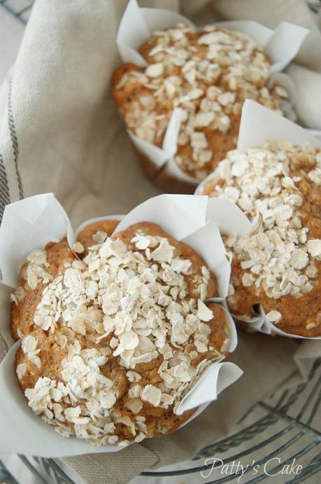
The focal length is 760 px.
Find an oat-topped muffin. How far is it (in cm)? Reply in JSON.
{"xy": [114, 333], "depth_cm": 24.6}
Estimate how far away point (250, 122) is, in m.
0.286
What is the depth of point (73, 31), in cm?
29.6
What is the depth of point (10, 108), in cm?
28.0
